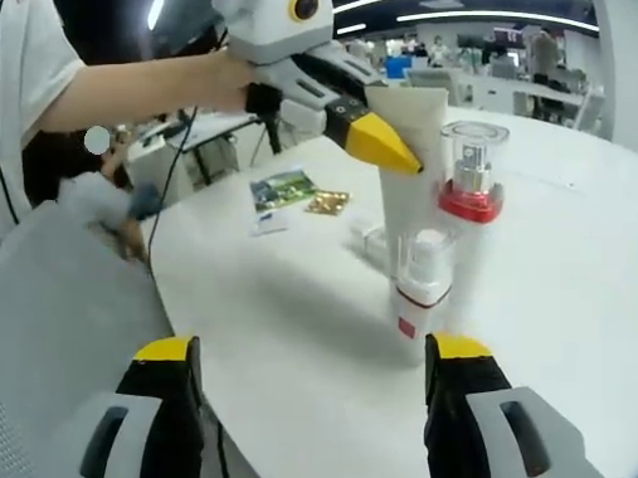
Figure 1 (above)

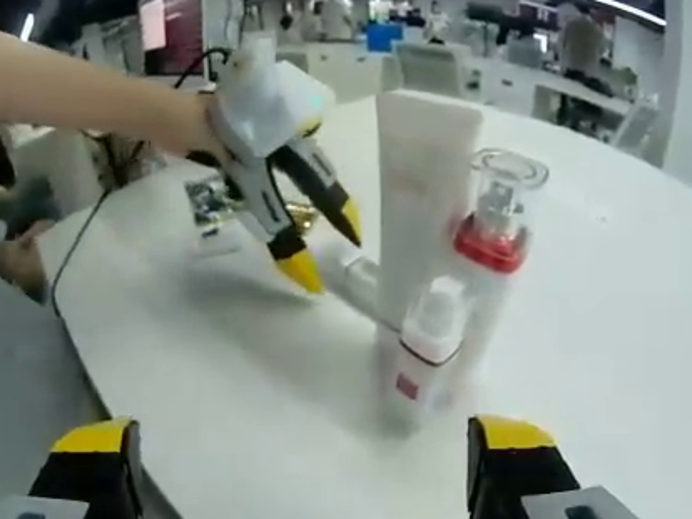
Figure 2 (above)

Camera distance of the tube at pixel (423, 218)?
Approx. 0.194 m.
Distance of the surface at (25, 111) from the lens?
Approx. 0.192 m.
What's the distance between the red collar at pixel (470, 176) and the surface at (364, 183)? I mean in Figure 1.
Approx. 0.348 m.
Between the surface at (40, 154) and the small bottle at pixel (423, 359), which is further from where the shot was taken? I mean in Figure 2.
The surface at (40, 154).
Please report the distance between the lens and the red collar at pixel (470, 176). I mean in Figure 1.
Approx. 0.131 m.
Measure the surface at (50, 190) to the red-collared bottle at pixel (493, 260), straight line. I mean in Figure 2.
Approx. 1.966 m.
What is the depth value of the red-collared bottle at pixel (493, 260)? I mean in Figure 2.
Approx. 0.166 m.
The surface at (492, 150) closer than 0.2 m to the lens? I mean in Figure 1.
Yes.
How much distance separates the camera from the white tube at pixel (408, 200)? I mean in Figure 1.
Approx. 0.176 m.
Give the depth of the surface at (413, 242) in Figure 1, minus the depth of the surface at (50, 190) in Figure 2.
-1.176 m.
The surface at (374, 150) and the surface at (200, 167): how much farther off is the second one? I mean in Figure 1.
Approx. 1.546 m.
